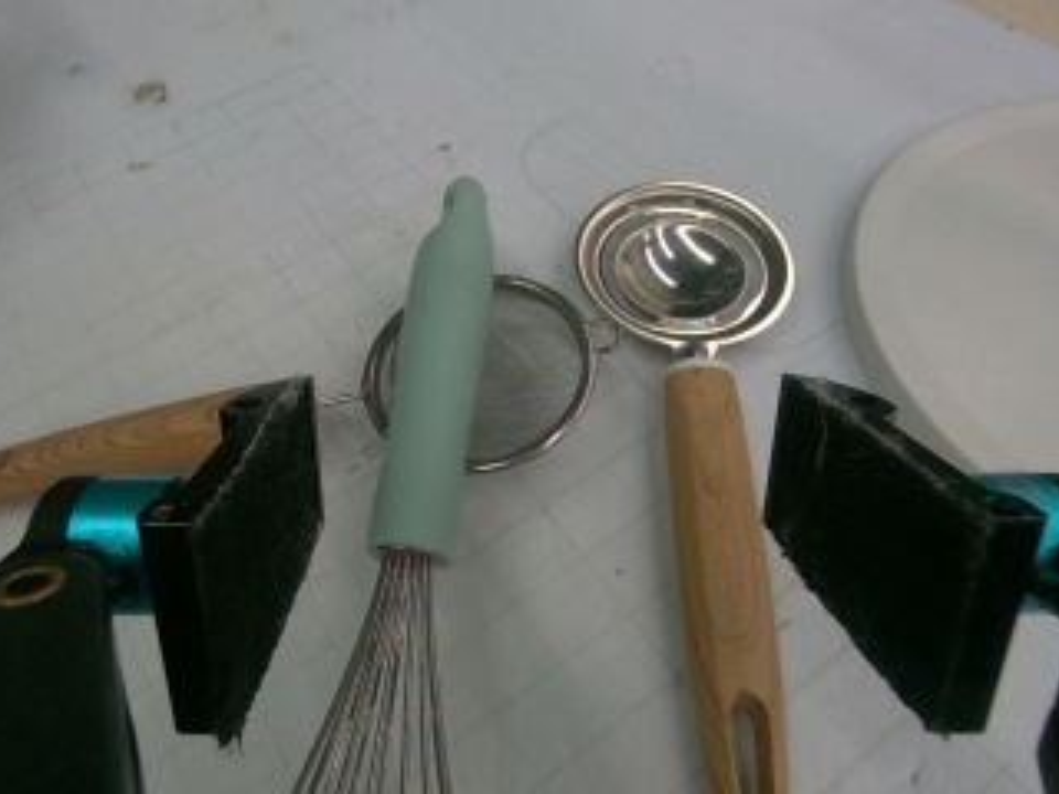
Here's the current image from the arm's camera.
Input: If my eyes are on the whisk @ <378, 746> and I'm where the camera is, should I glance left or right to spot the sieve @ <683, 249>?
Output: right
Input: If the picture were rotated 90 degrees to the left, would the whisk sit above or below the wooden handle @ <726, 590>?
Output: below
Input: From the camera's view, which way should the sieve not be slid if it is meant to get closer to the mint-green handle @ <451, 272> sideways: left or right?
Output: right
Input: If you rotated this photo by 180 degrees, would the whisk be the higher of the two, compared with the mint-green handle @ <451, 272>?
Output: yes
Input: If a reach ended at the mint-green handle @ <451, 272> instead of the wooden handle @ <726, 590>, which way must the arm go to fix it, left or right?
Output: right
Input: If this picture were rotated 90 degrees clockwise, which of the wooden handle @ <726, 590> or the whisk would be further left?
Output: the whisk
